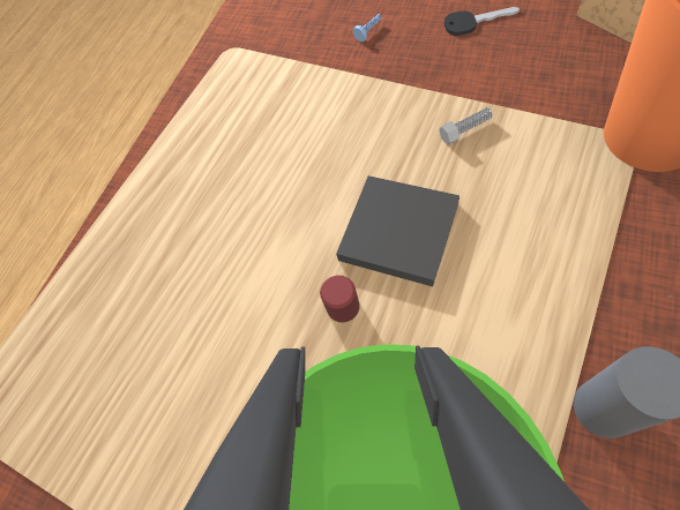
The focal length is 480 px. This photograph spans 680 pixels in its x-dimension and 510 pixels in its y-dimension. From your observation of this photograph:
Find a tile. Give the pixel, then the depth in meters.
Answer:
(398, 230), 0.285 meters

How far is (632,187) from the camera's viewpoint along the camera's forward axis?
0.289m

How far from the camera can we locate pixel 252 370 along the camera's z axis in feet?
0.876

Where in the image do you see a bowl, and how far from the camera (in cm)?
(381, 445), 23.7 cm

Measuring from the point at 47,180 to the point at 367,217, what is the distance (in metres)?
1.471

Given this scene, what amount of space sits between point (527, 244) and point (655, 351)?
0.332ft

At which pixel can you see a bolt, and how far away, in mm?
[463, 126], 314 mm

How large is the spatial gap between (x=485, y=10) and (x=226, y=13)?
0.715ft

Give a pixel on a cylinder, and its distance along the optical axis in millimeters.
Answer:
(340, 298), 253 millimeters

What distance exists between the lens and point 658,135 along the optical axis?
263 mm

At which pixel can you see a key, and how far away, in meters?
(470, 21), 0.369 meters

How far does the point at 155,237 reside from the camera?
1.043 feet

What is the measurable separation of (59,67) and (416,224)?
1.855m

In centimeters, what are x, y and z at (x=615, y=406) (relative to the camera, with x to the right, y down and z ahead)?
(11.1, 6.1, 19.5)

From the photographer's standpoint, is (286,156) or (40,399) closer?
(40,399)

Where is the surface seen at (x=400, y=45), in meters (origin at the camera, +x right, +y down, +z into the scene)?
(0.046, -0.162, 0.372)

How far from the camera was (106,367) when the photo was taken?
0.280 meters

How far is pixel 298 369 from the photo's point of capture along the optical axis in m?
0.147

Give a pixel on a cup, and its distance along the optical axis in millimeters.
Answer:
(662,81), 237 millimeters

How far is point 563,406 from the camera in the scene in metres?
0.238

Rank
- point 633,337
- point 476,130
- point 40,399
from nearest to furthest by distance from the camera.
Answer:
point 633,337 → point 40,399 → point 476,130

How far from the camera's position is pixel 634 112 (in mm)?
264

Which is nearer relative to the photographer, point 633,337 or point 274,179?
point 633,337
